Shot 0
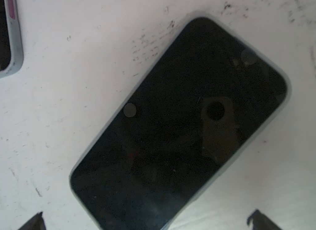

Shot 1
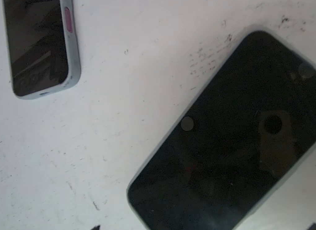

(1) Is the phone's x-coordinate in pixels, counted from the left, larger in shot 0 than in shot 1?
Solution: No.
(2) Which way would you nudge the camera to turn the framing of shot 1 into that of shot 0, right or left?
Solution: Right.
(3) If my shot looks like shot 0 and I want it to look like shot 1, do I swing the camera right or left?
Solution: Left.
